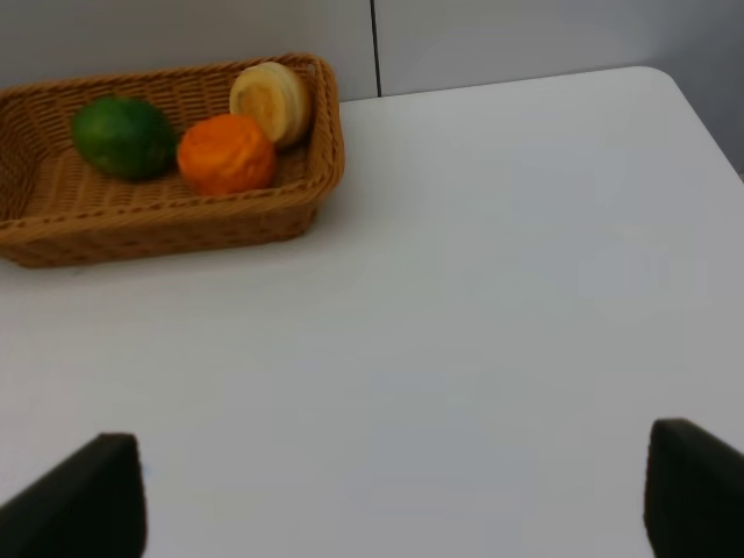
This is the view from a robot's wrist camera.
Operator: How far in the gripper's pointing direction does the orange at (x=226, y=151) lie beyond the fingertips? (Unit: mm) Return JSON.
Robot: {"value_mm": 428}
Operator: sideways offset the tan basket at (x=40, y=221) vs gripper
(Unit: mm) Return JSON. Count right as positive.
Robot: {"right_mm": -228}
Operator: If the gripper moves 200 mm in the direction it points, is it still short of the tan basket at (x=40, y=221), or not? Return JSON.
Robot: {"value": true}
Operator: How far to the left or right of where the gripper is pointing is the orange at (x=226, y=151)? (Unit: mm) Return JSON. Use signs: + is right.
Robot: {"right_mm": -111}
